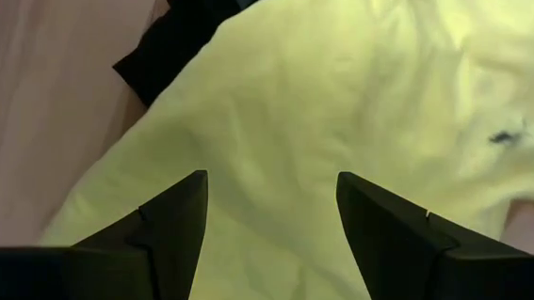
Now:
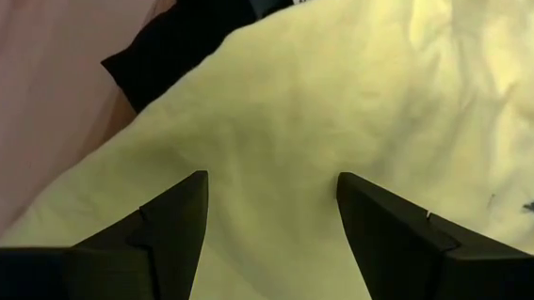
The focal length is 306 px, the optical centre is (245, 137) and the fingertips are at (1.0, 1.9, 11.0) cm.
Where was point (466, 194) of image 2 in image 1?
[437, 134]
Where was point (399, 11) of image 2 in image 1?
out of view
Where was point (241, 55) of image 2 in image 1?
[232, 39]
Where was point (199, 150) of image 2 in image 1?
[207, 124]
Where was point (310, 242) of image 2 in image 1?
[312, 192]
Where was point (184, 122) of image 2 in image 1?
[192, 103]
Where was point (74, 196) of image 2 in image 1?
[105, 183]
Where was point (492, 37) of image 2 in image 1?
[443, 0]
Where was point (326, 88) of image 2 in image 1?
[307, 58]
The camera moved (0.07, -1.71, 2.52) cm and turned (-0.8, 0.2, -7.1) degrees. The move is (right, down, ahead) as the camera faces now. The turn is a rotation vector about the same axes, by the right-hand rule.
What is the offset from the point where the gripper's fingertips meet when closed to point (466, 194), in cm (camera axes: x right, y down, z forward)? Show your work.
In image 1: (437, 134)
Lens distortion: small
With the camera's turn undone = (437, 134) rotated by (0.8, -0.2, 7.1) degrees = (435, 153)
Parallax in y = 153 - 194 = -41 px
Pixels from centre = 153 - 137 = 16 px
Depth = (focal length × move down - pixels from centre × move ahead) / parallax = (306 × (-1.71) - 16 × 2.52) / (-41) = (-523.26 - 40.32) / (-41) = -563.58 / (-41) = 13.7 cm
Right of the camera = (x - centre x) × depth / focal length = (466 - 245) × 13.7 / 306 = 9.9 cm
Down from the camera = (y - centre y) × depth / focal length = (194 - 137) × 13.7 / 306 = 2.6 cm
Offset = (right, down, depth) - fingertips = (9.9, 2.6, 13.7) - (1.0, 1.9, 11.0) = (8.9, 0.7, 2.7) cm
Between the fingers? no
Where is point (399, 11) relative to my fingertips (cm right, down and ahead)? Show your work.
In image 1: out of view, so can't triangulate
Estimated depth ≈ 12.9 cm
Right of the camera = (x - centre x) × depth / focal length = (399 - 245) × 12.9 / 306 = 6.5 cm
Down from the camera = (y - centre y) × depth / focal length = (11 - 137) × 12.9 / 306 = -5.3 cm
Offset = (right, down, depth) - fingertips = (6.5, -5.3, 12.9) - (1.0, 1.9, 11.0) = (5.5, -7.2, 1.9) cm
Between the fingers? no
